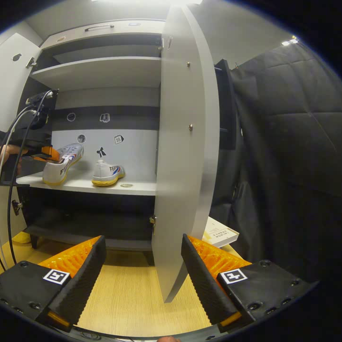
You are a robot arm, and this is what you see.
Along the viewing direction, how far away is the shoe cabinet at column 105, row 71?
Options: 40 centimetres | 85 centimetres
40 centimetres
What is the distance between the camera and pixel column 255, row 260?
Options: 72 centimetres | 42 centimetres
72 centimetres
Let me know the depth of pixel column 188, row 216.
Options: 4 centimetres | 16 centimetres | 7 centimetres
16 centimetres
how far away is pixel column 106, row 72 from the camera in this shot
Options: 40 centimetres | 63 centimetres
40 centimetres
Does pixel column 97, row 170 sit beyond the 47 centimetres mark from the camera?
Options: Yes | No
No
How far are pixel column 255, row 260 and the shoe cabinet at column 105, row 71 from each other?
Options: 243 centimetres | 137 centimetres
137 centimetres
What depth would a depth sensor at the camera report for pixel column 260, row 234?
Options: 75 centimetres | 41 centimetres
75 centimetres
